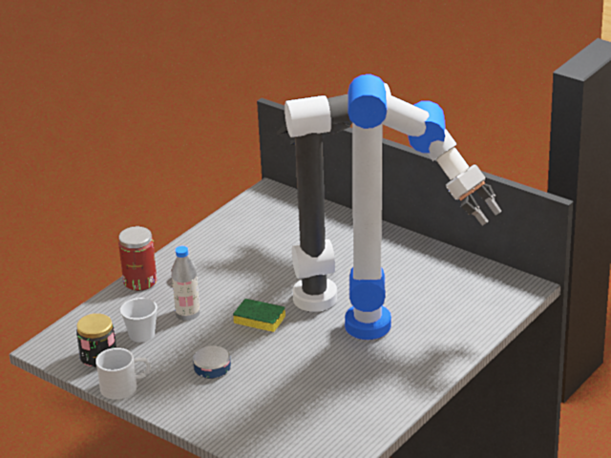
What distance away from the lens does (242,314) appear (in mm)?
3803

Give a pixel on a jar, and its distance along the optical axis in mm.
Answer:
(94, 337), 3653 mm

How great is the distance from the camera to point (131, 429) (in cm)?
474.3

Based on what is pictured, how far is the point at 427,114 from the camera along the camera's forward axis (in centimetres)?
359.3

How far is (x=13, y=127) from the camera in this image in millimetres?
6315

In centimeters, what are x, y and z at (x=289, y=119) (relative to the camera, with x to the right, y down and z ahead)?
(-3.5, -24.2, 359.4)

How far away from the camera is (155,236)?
561.8 centimetres

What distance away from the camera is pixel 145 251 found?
12.773 feet

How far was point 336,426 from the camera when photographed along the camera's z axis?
3.493 m

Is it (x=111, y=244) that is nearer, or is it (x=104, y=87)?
(x=111, y=244)

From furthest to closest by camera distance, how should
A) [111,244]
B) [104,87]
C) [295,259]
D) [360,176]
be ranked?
[104,87] > [111,244] > [295,259] > [360,176]

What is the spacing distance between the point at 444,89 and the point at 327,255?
9.074 feet

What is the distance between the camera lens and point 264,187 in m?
4.338

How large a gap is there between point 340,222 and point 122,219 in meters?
1.705

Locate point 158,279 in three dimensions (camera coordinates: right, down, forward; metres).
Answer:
(-0.361, 0.123, 3.992)

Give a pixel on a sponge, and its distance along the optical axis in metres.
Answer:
[259,315], 3.797 metres

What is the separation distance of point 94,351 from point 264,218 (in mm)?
724

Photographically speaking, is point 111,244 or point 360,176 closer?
point 360,176

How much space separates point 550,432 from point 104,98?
2927 millimetres
